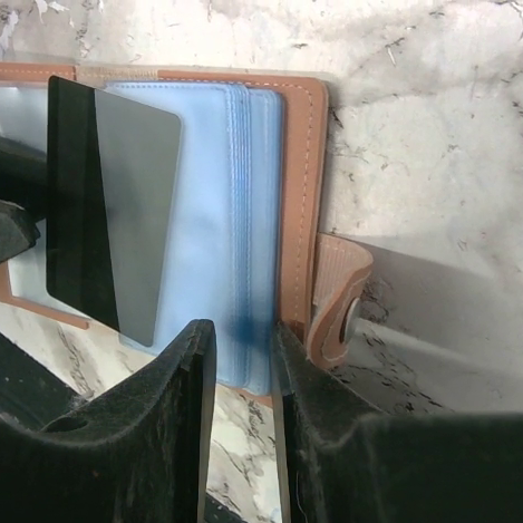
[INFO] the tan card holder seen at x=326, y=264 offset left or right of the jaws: Right 2.4 cm
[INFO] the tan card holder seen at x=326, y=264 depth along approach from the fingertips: 0.6 cm
